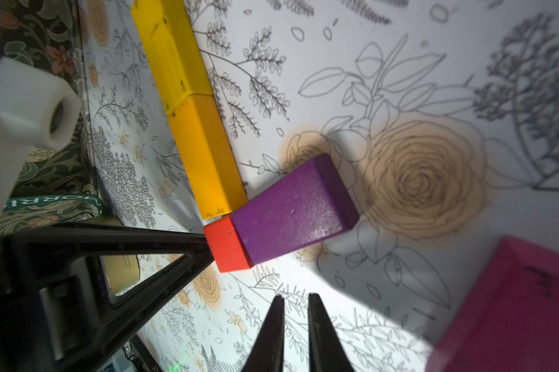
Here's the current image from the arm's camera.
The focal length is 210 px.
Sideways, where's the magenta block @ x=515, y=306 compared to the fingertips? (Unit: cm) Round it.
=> Right: 7 centimetres
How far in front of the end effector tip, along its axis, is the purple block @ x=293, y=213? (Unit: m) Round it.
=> Roughly 0.01 metres
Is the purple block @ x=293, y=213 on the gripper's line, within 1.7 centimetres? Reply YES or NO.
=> NO
